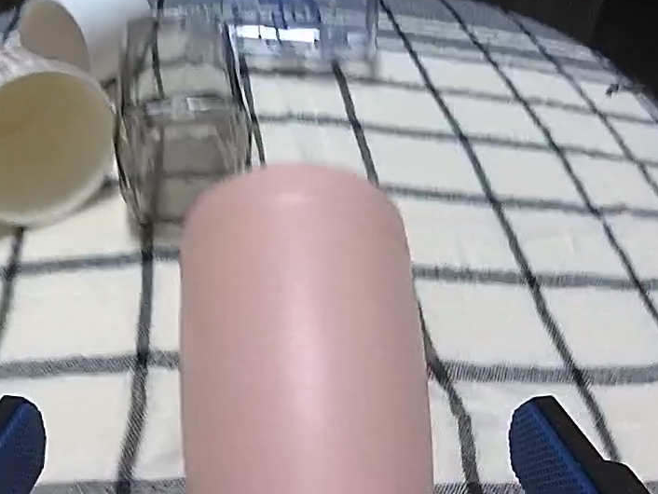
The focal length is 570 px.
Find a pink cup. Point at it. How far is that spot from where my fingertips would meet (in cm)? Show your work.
Where the fingertips would meet: at (275, 388), depth ≈ 13.1 cm
Pink cup: at (300, 332), depth ≈ 13.8 cm
Ahead = object depth − fingertip depth = 13.8 − 13.1 = 0.7 cm
Right of the fingertips ≈ 0.6 cm
Down from the fingertips ≈ -1.2 cm
Total distance = √(ahead² + right² + down²) = √(0.7² + 0.6² + (-1.2)²) = 1.5 cm
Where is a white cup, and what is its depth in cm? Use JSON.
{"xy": [36, 117], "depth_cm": 22.7}
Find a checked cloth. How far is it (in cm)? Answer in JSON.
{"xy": [580, 260], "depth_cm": 24.7}
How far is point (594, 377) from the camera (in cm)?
19.9
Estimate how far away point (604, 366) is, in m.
0.203
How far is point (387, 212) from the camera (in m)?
0.168
